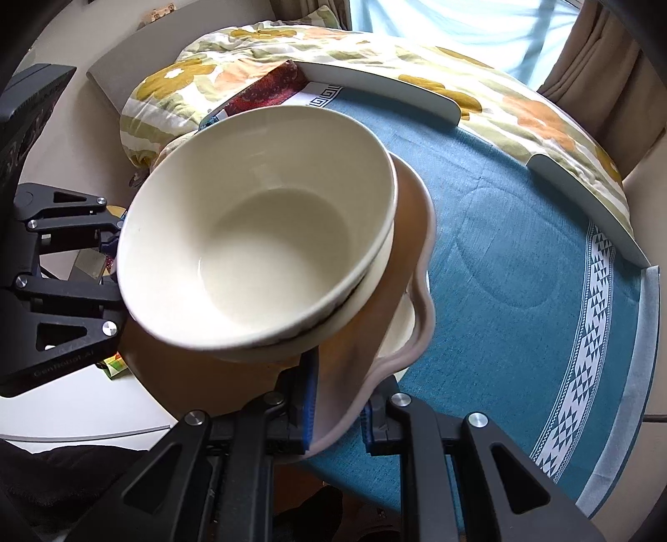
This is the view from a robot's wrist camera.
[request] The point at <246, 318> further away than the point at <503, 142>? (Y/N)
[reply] N.
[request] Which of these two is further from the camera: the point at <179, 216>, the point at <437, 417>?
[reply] point at <179, 216>
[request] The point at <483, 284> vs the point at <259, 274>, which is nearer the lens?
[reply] point at <259, 274>
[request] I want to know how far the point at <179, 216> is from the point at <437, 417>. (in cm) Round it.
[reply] 14
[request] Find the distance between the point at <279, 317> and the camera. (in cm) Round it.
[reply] 11
